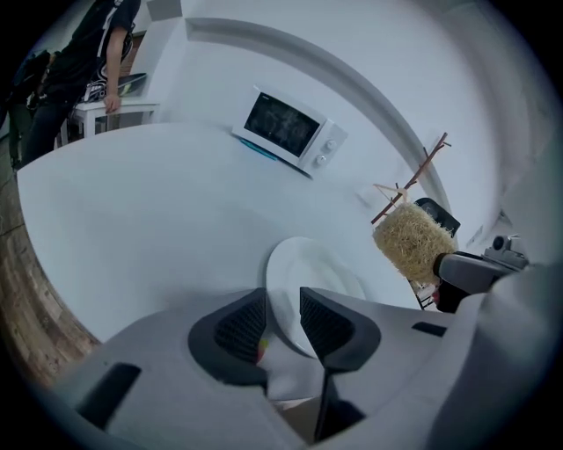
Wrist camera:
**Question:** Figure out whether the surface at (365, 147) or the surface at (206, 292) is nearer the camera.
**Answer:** Going with the surface at (206, 292).

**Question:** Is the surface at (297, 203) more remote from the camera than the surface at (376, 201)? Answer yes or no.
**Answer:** no

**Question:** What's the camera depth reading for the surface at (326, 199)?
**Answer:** Close to 45.4 cm.

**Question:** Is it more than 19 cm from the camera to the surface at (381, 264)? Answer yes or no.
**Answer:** yes

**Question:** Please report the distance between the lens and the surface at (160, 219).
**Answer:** I'd estimate 10.3 cm.

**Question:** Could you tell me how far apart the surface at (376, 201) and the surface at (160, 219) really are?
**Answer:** Just about 147.6 cm.

